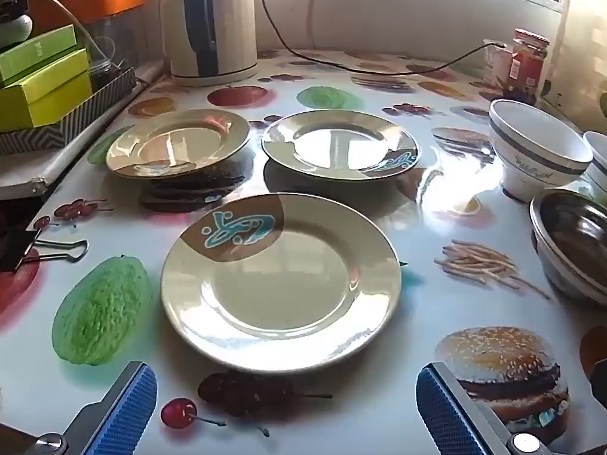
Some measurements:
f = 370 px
- Width across the beige speckled plate at pixel <277, 283>, please. Answer in cm. Say it as you would aloud.
- Fifteen centimetres
- Which is nearest the camera out of the kettle and the steel bowl at pixel <592, 256>?
- The steel bowl
- How far is the kettle at pixel <207, 11> to the beige speckled plate at pixel <277, 283>, in cm? Say it as you would aloud.
- Thirty-eight centimetres
